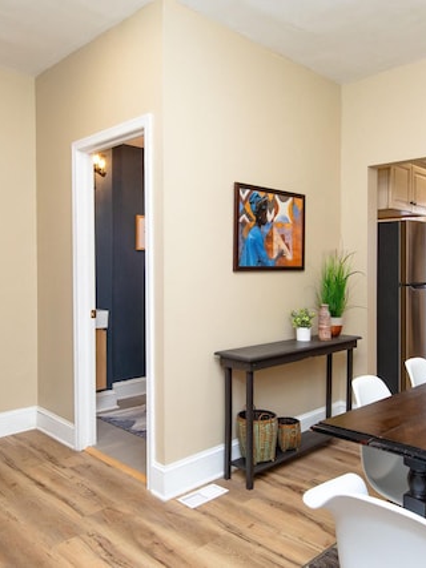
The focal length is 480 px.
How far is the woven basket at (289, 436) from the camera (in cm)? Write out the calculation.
Endpoints: (289, 416), (289, 452)
Real size ≈ 22.8 cm
Size in the image = 452 - 416 = 36 px
Distance = focal length * real size / size in the image = 480 * 22.8 / 36 = 304.0 cm
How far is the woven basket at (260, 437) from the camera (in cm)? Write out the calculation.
Endpoints: (257, 409), (257, 464)
Real size ≈ 33.4 cm
Size in the image = 464 - 409 = 55 px
Distance = focal length * real size / size in the image = 480 * 33.4 / 55 = 291.5 cm
